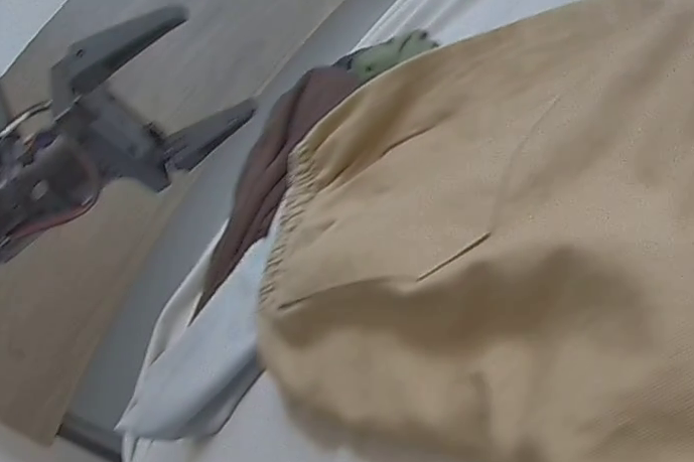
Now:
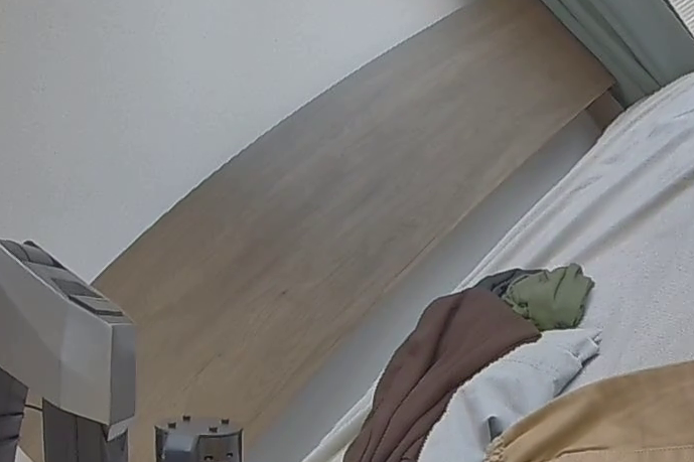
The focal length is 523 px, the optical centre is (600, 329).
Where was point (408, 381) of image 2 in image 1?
[259, 169]
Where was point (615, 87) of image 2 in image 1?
out of view
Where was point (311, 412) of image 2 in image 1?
[178, 252]
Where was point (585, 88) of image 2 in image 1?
out of view
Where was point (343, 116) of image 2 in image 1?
out of view
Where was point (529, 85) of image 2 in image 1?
out of view
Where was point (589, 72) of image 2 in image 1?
out of view
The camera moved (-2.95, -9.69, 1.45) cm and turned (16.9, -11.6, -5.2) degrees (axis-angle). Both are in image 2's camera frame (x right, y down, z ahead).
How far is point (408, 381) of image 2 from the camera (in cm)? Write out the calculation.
In image 1: (259, 169)
Lens distortion: too large to triangulate
Depth ≈ 55.0 cm
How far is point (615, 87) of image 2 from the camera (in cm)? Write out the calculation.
In image 1: out of view, so can't triangulate
Depth ≈ 134.8 cm
